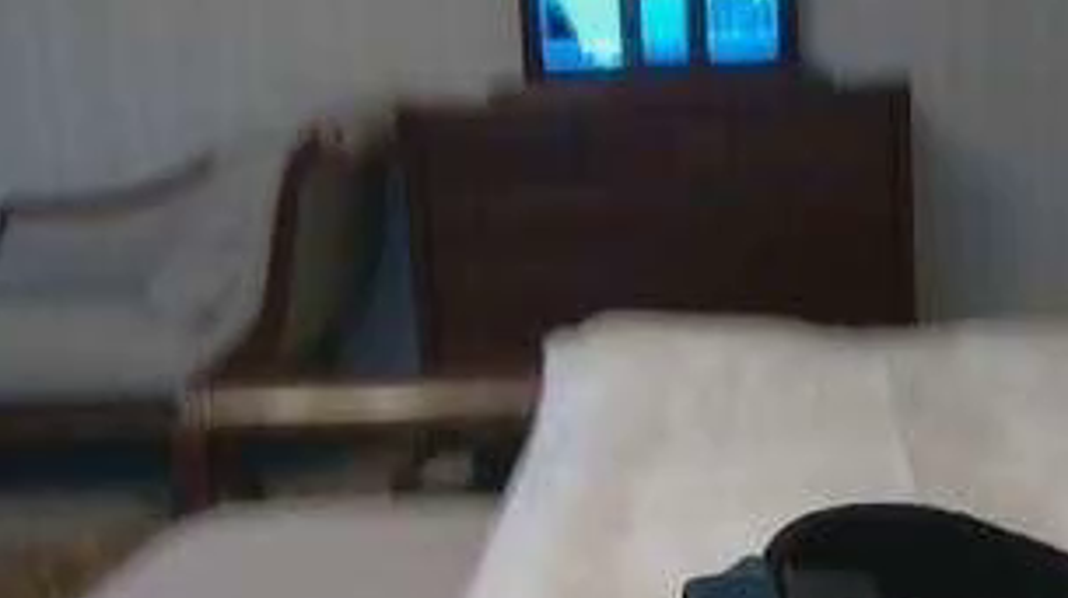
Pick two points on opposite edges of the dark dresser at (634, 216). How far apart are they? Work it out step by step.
True span ≈ 113.2 cm
Opposite edges: (409, 240), (911, 187)
Apparent span = sqrt((911 - 409)^2 + (240 - 187)^2) = 505 px
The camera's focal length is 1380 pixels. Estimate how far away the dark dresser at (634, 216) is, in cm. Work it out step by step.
Depth = focal length * true span / apparent span = 1380 * 113.2 / 505 = 309.3 cm
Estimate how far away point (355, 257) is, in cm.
324.0
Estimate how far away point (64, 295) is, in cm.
348.3
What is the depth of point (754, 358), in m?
1.49
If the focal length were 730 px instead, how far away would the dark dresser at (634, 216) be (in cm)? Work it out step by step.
Depth = focal length * true span / apparent span = 730 * 113.2 / 505 = 163.6 cm
